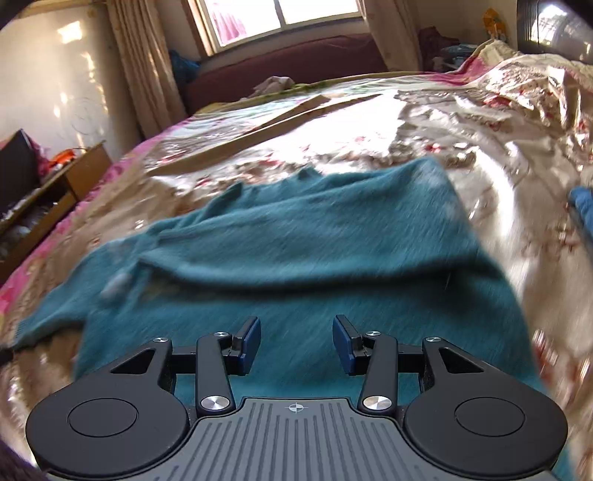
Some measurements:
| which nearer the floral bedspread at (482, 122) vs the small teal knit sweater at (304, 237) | The small teal knit sweater. |
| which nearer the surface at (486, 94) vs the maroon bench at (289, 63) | The surface at (486, 94). |
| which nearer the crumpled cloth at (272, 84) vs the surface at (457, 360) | The surface at (457, 360). |
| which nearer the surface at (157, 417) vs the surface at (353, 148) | The surface at (157, 417). |
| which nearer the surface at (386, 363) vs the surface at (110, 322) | The surface at (386, 363). |
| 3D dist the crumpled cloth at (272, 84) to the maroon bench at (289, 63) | 368 millimeters. |
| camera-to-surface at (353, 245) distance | 248 millimeters. |
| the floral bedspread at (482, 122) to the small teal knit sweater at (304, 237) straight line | 463 millimeters. |
